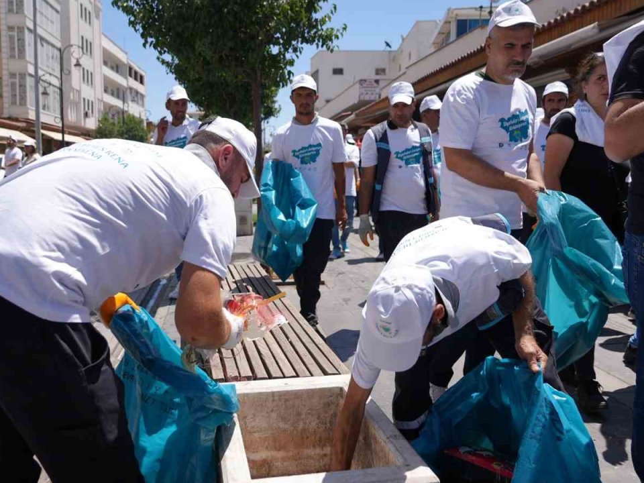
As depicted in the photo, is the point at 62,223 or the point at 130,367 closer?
the point at 62,223

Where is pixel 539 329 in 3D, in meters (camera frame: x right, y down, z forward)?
(0.86, 0.35, 2.61)

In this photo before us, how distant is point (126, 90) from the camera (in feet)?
241

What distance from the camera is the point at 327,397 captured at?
2.87 metres

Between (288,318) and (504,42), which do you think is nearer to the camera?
(504,42)

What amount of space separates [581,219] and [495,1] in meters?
25.8

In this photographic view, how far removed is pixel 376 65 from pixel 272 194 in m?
57.0

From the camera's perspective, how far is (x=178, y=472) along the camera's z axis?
227 centimetres

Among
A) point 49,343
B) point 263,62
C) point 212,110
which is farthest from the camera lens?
point 212,110

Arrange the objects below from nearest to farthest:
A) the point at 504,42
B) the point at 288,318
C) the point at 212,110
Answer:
the point at 504,42 < the point at 288,318 < the point at 212,110

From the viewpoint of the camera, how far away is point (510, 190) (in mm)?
3216

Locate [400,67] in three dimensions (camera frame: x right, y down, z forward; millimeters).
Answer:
(5275, -11690, 43664)

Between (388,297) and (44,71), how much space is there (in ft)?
155

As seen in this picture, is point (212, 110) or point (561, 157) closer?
point (561, 157)

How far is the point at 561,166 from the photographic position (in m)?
3.82

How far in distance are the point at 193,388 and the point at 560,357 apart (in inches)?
70.7

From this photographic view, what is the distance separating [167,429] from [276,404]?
61 cm

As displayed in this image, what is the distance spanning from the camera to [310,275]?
520cm

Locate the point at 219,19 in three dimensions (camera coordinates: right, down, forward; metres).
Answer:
(-1.47, -3.18, 9.20)

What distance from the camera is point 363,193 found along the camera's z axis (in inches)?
214

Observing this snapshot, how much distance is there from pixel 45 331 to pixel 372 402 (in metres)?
1.42

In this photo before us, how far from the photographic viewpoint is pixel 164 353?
89.2 inches

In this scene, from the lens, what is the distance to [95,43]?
59696 mm
